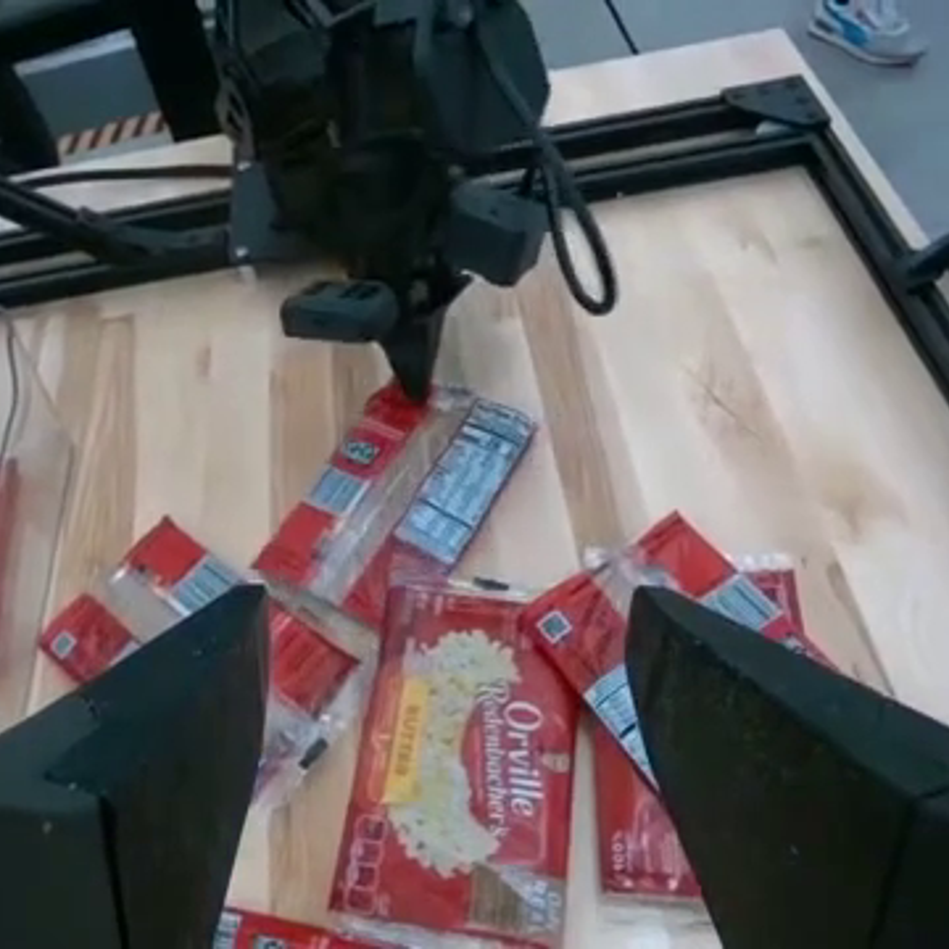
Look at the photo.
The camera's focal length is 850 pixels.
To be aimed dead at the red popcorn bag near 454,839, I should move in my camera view down.
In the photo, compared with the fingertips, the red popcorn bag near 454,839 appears lower.
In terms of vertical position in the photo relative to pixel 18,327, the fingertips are further down.
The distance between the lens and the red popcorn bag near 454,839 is 39.1 cm.
